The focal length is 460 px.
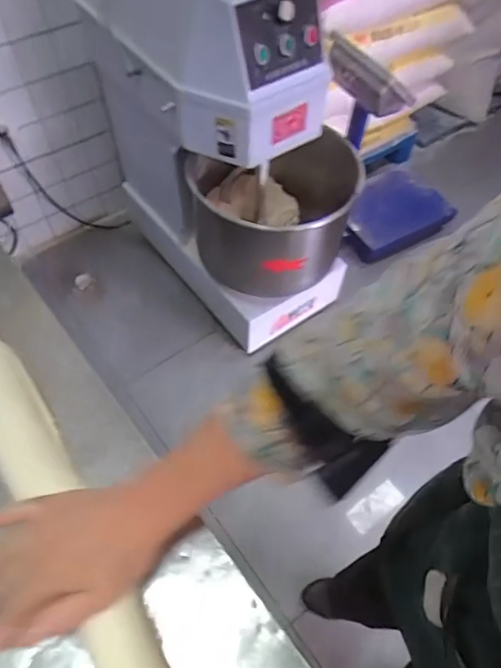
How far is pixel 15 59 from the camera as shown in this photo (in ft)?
4.38

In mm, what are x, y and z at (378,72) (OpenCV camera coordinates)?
(308, -620, 1189)

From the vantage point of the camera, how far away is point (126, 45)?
3.528 ft

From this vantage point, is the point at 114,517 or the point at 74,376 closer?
the point at 114,517

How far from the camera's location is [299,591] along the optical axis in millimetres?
1050

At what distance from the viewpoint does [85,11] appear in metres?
1.13

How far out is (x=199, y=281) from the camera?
1.49 meters

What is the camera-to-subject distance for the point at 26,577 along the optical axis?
334 mm

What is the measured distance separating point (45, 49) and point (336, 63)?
0.76 m

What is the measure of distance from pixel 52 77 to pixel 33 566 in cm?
140.2

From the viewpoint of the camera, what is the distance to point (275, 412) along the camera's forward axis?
32.2 centimetres

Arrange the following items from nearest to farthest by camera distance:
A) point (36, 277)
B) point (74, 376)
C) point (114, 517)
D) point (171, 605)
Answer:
point (114, 517) → point (74, 376) → point (171, 605) → point (36, 277)

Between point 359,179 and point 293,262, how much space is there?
0.41 m

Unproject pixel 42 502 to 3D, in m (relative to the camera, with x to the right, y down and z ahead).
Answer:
(-0.171, 0.139, 0.365)

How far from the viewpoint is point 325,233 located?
3.705 feet

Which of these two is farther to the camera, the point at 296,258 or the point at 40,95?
the point at 40,95

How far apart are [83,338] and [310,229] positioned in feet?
2.86

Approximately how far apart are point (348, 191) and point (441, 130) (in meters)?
1.22

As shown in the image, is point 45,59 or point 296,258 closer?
point 296,258

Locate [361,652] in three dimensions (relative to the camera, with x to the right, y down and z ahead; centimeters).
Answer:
(25.1, 72.4, 96.5)

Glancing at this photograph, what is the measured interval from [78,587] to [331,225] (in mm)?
950

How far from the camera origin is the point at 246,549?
3.521 ft

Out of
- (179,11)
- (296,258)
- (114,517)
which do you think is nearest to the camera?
(114,517)
